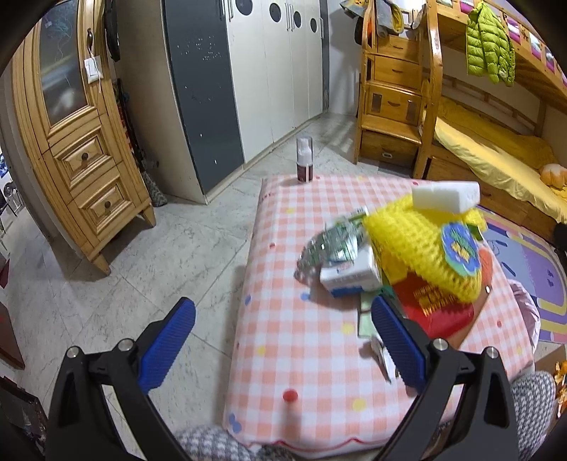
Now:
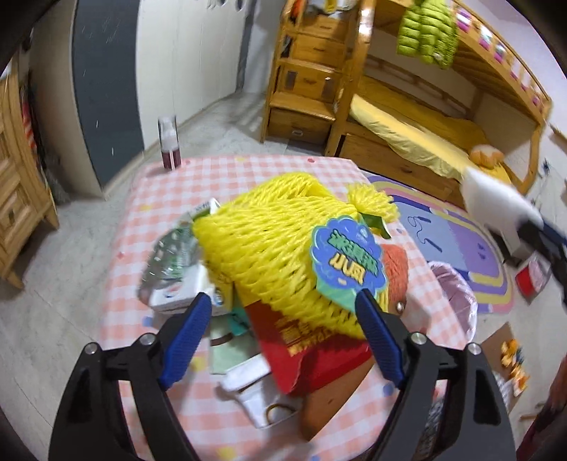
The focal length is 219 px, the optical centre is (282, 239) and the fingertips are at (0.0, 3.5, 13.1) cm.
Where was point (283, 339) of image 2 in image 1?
[419, 304]
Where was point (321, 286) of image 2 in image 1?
[447, 259]
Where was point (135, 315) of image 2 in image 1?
[293, 291]
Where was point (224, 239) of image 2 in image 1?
[390, 228]
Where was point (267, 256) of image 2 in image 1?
[418, 240]
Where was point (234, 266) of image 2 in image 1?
[398, 245]
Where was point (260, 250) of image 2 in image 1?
[413, 236]
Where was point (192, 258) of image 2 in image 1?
[359, 244]
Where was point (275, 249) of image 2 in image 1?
[422, 236]
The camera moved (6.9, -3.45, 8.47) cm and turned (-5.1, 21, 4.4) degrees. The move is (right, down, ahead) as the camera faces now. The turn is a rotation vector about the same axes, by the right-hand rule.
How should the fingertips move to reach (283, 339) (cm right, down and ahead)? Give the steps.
In image 1: (419, 304)
Lens distortion: significant, but it mostly cancels in the depth
Without the rotation = (419, 304) rotated by (5.1, -21, -4.4) degrees = (326, 270)
Disparity in y = 270 − 339 = -69 px
Pixels from centre = 270 − 239 = 31 px
Depth = (focal length × move down − pixels from centre × move ahead) ÷ disparity = (219 × (-3.45) − 31 × 8.47) ÷ (-69) = (-755.55 − 262.57) ÷ (-69) = -1018.12 ÷ (-69) = 14.8 cm
Right of the camera ≈ 0.1 cm
Down from the camera ≈ 7.3 cm
From the fingertips = (right, down, depth) − fingertips = (0.1, 7.3, 14.8) − (0.0, 3.5, 13.1) = (0.1, 3.8, 1.7) cm
Would closing now pinch that exact spot? no
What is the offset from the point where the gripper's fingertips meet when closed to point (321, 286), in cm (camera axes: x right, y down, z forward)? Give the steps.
In image 1: (447, 259)
Lens distortion: significant, but it mostly cancels in the depth
Without the rotation = (447, 259) rotated by (5.1, -21, -4.4) degrees = (345, 230)
Disparity in y = 230 − 286 = -56 px
Pixels from centre = 230 − 239 = -9 px
Depth = (focal length × move down − pixels from centre × move ahead) ÷ disparity = (219 × (-3.45) − (-9) × 8.47) ÷ (-56) = (-755.55 − (-76.23)) ÷ (-56) = -679.32 ÷ (-56) = 12.1 cm
Right of the camera = (x − centre x) × depth ÷ focal length = (321 − 282) × 12.1 ÷ 219 = 2.2 cm
Down from the camera = (y − centre y) × depth ÷ focal length = (286 − 239) × 12.1 ÷ 219 = 2.6 cm
From the fingertips = (right, down, depth) − fingertips = (2.2, 2.6, 12.1) − (0.0, 3.5, 13.1) = (2.2, -0.9, -1.0) cm
Would closing now pinch that exact spot? maybe
